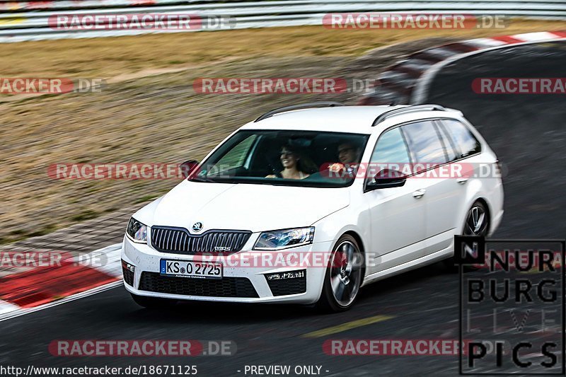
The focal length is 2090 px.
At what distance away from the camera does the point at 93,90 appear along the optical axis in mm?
39125

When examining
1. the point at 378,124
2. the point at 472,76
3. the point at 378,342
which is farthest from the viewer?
the point at 472,76

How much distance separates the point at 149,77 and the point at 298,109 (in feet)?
63.2

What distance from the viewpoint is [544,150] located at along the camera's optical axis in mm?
29656

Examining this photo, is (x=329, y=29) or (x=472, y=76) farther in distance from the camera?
(x=329, y=29)

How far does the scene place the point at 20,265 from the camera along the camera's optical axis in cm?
2166

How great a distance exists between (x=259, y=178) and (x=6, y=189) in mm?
11374

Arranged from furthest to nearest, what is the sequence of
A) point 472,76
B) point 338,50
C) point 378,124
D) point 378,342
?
point 338,50 → point 472,76 → point 378,124 → point 378,342

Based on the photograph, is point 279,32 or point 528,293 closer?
point 528,293

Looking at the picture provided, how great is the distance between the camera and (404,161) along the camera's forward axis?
1855 centimetres

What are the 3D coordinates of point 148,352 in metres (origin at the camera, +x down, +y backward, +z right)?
(1.16, -14.80, -0.95)

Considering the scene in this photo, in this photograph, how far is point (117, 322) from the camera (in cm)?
1664

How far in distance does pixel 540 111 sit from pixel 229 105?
5830 mm

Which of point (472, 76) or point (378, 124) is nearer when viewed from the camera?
point (378, 124)

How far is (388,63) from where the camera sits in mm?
40031

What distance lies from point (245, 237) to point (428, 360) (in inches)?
96.5

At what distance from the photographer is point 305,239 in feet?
52.4

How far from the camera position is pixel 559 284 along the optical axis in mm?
17969

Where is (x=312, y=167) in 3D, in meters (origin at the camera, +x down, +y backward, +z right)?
(-0.17, -17.72, 0.25)

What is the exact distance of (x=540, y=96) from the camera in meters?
35.6

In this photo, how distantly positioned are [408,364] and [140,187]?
14.7 meters

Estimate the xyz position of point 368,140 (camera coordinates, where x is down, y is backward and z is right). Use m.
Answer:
(-0.41, -18.02, 0.74)

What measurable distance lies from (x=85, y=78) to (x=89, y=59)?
2965 millimetres
